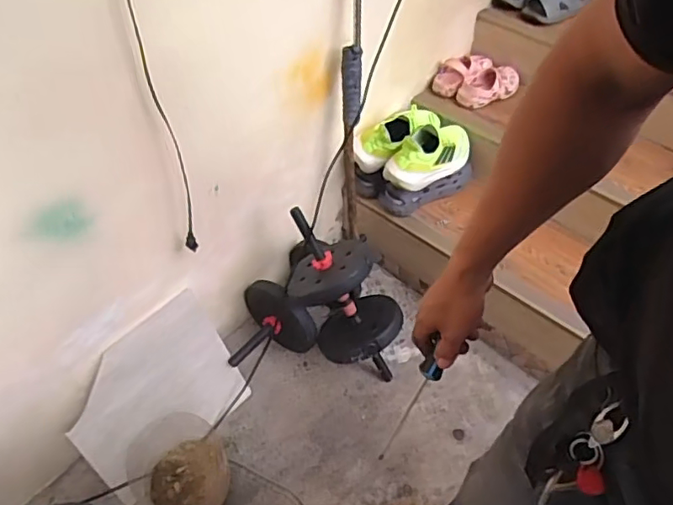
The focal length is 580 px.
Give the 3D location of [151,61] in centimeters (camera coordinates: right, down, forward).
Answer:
(-28.9, -29.7, 91.0)

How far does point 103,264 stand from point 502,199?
0.76m

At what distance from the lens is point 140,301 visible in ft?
3.84

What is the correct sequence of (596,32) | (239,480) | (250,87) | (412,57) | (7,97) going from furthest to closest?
(412,57), (239,480), (250,87), (7,97), (596,32)

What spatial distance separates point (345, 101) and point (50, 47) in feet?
2.15

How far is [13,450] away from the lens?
1.11m

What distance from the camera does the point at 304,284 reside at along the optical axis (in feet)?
4.14

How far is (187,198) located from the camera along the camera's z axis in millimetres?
1113

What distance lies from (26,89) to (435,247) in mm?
974

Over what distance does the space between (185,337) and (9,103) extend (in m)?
0.67

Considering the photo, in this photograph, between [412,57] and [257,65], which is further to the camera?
[412,57]

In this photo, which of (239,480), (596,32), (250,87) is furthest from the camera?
(239,480)

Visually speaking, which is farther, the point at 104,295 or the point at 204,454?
the point at 204,454

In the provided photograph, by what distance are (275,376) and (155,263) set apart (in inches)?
18.18

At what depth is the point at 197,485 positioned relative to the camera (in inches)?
44.63

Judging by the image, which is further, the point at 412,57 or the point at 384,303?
the point at 412,57

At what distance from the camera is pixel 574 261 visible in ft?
4.61

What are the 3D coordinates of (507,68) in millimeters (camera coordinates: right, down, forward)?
(480, -515, 1635)

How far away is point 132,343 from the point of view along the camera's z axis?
1201mm

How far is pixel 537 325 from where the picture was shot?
1356 millimetres

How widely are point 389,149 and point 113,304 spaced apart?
72.5 cm

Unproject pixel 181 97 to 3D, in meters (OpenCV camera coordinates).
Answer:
(-0.266, -0.266, 1.001)

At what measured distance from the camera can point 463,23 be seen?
5.481ft
